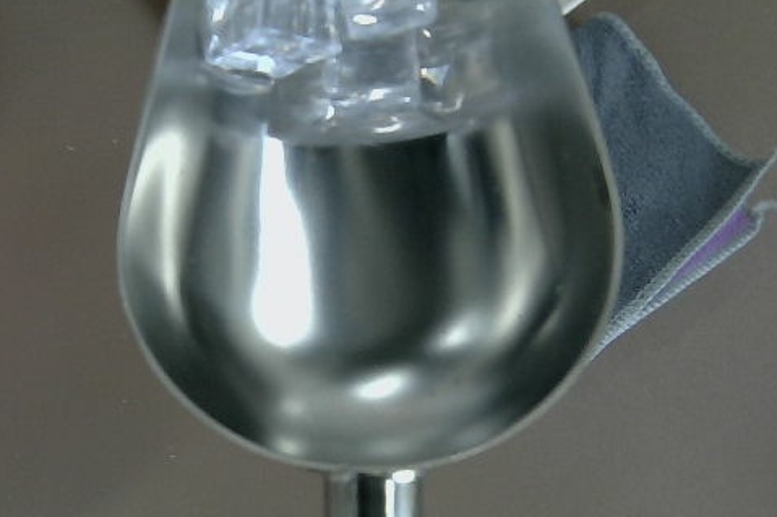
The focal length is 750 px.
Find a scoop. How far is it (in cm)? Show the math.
Position in the image: (369, 303)
Edges: (145, 348), (589, 348)
Span in the image = 589 − 145 = 444 px
Physical span ≈ 8.8 cm
Distance from the camera = focal length × physical span ÷ span in the image = 750 × 8.8 ÷ 444 = 14.9 cm
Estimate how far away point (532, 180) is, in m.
0.155
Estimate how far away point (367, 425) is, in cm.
12.9
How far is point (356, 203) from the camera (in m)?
0.142
